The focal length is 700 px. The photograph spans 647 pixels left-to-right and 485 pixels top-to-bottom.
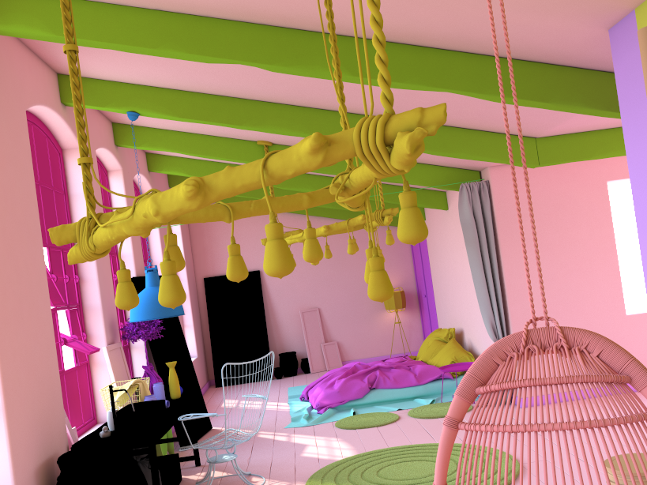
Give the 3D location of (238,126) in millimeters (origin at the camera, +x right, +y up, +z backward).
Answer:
(-820, 1110, -6759)

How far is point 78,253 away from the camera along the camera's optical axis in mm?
3136

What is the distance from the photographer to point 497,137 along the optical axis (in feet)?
22.4

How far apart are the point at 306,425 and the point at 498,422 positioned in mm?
7112

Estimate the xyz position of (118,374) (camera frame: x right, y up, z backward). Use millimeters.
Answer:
(-2087, -1345, -7048)

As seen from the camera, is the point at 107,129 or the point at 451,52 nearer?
the point at 451,52

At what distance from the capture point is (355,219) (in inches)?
306

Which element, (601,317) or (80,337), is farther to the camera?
(601,317)

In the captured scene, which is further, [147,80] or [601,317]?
[601,317]

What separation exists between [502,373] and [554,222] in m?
6.73

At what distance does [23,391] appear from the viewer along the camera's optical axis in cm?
479

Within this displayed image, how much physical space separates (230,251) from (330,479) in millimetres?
3727

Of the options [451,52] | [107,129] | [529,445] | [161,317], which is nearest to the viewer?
[529,445]

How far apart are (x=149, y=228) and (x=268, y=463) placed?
5243mm

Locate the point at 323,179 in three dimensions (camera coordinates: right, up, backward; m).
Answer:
(0.00, 0.96, -10.79)

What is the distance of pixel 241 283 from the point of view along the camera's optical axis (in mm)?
14236

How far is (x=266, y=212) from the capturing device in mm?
3306

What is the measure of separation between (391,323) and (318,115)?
8296 millimetres

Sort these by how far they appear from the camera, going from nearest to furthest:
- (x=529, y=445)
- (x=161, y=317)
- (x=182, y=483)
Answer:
(x=529, y=445)
(x=161, y=317)
(x=182, y=483)

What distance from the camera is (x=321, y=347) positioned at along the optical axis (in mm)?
14153

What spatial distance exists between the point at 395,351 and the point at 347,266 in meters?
2.02

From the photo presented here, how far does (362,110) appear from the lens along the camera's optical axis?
663cm

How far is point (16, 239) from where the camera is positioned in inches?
200
